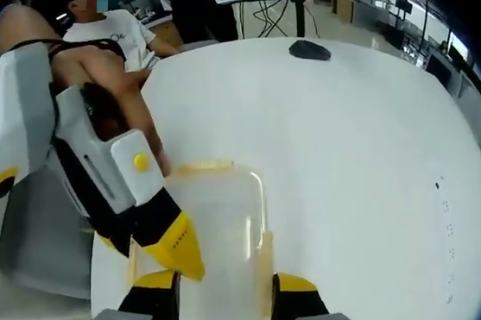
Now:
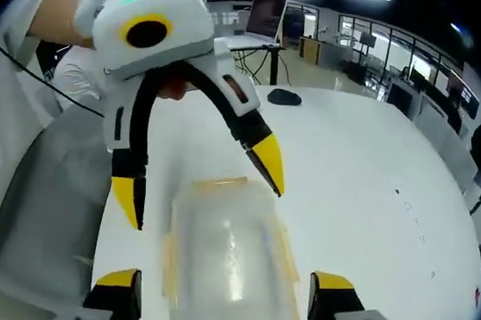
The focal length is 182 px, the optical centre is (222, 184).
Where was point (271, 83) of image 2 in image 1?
[298, 35]
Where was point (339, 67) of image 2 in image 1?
[376, 28]
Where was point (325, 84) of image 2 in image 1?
[360, 43]
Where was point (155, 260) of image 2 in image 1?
hidden
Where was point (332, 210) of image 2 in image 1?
[355, 201]
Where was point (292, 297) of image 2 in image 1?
hidden
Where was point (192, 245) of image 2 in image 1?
hidden
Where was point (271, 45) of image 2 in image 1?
out of view
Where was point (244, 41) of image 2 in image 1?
out of view
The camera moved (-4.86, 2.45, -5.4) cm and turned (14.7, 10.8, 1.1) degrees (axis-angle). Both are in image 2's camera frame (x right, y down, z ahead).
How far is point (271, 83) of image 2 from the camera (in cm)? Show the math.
In image 1: (298, 35)
Lens distortion: too large to triangulate
Depth by eye ≈ 79.0 cm
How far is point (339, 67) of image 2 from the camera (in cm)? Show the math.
In image 1: (376, 28)
Lens distortion: too large to triangulate
Depth by eye ≈ 324.5 cm
